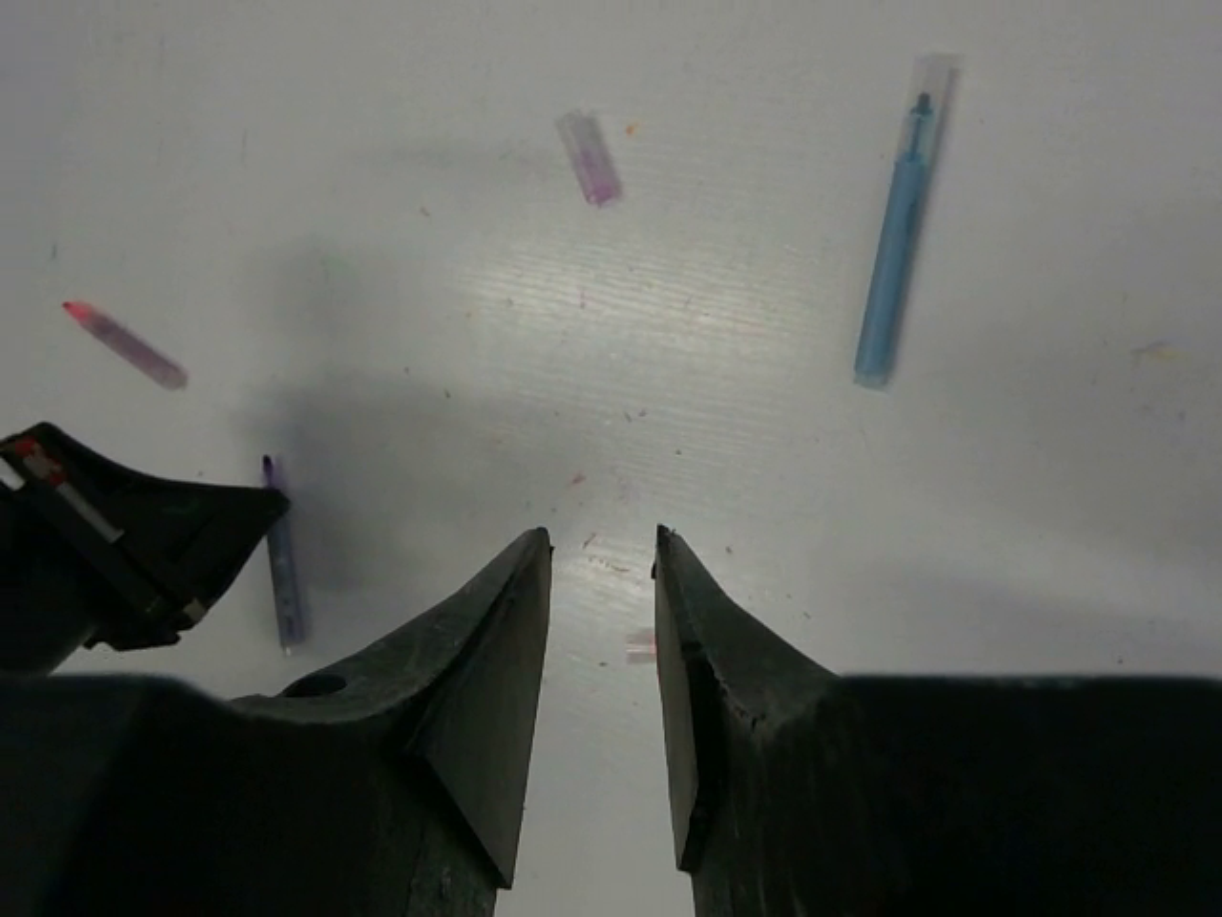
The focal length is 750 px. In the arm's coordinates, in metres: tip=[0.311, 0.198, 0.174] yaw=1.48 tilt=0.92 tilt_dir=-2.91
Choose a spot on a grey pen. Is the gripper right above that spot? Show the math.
Grey pen: pixel (291, 621)
Where the gripper would land: (778, 491)
Error right in the image ≈ -0.260 m
Error up in the image ≈ -0.077 m
Image right, in the arm's axes = (cos(yaw), sin(yaw)) = (cos(1.48), sin(1.48)) = (0.091, 0.996)
Image up, in the arm's axes = (-sin(yaw), cos(yaw)) = (-0.996, 0.091)
Move = error right × image right + error up × image up = -0.260 × (0.091, 0.996) + (-0.077) × (-0.996, 0.091) = (0.053, -0.266) m
New position = tip + move = (0.311, 0.198) + (0.053, -0.266) = (0.364, -0.068) m
Distance to move = √(0.053² + (-0.266)²) = 0.271 m
Lined up (within 0.02 m)? 0.271 ≥ 0.02, so no
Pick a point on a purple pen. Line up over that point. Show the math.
Purple pen: pixel (163, 371)
Where the gripper would land: (778, 491)
Error right in the image ≈ -0.352 m
Error up in the image ≈ 0.060 m
Image right, in the arm's axes = (cos(yaw), sin(yaw)) = (cos(1.48), sin(1.48)) = (0.091, 0.996)
Image up, in the arm's axes = (-sin(yaw), cos(yaw)) = (-0.996, 0.091)
Move = error right × image right + error up × image up = -0.352 × (0.091, 0.996) + 0.060 × (-0.996, 0.091) = (-0.092, -0.345) m
New position = tip + move = (0.311, 0.198) + (-0.092, -0.345) = (0.219, -0.147) m
Distance to move = √((-0.092)² + (-0.345)²) = 0.357 m
Lined up already (within 0.02 m)? 0.357 ≥ 0.02, so no
